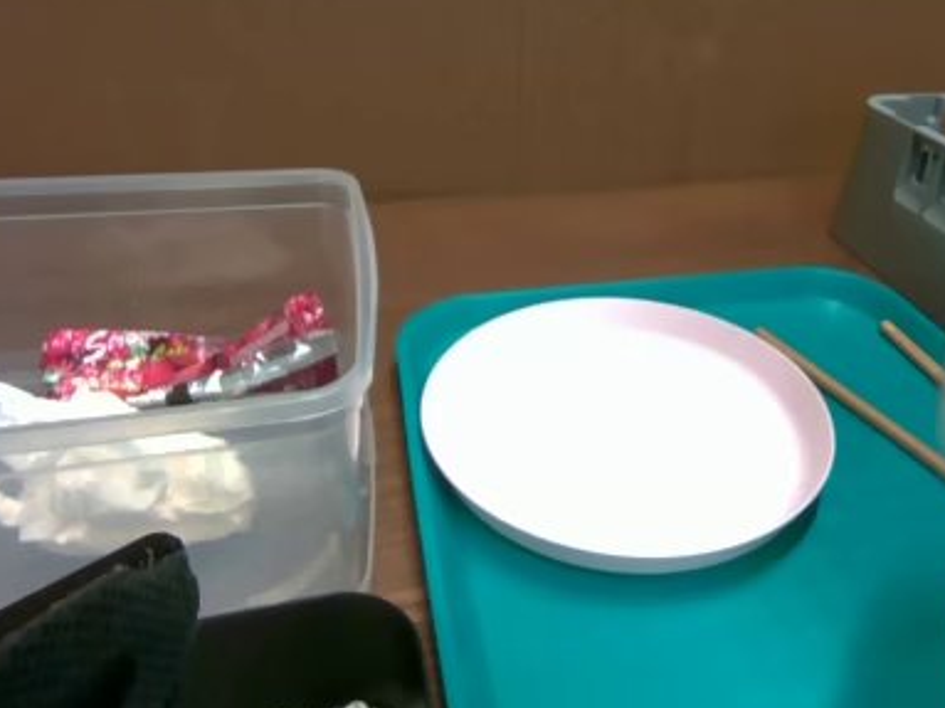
What is the forward (approach-axis) distance from the jaw tips to the teal tray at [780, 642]? That'd be 13.2 cm.
how much to nudge the hand left or right for the teal tray That's 7.2 cm to the right.
Tell me whether the jaws would still fall short of the pale pink plate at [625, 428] once pushed 60 cm along their axis. No
How far is the pale pink plate displaced sideways from the gripper fingers? It's 2.0 cm to the right.
According to the camera on the gripper, do we move up or down to point at the teal tray? Down in the wrist-cam view.
